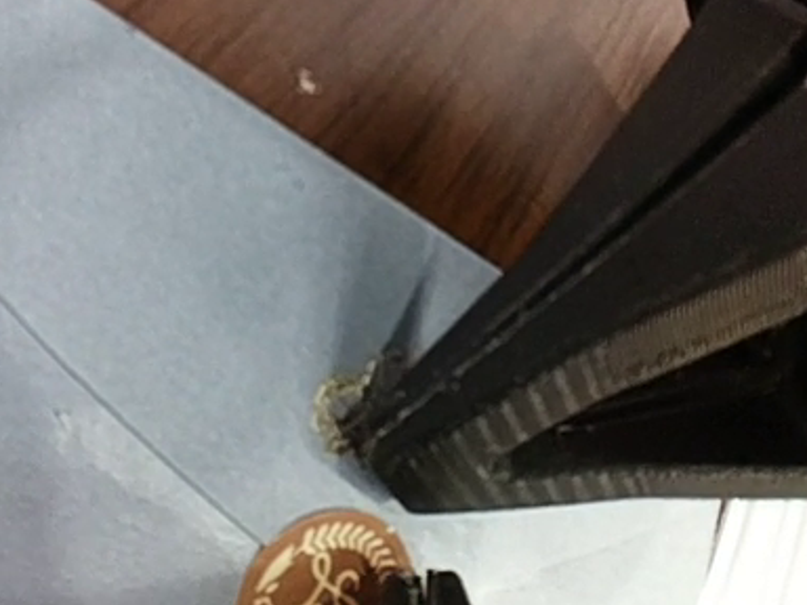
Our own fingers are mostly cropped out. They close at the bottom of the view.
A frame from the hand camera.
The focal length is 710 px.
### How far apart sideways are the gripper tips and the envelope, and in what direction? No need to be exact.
0.04 m left, more or less.

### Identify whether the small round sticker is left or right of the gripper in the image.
Left, judging by the image.

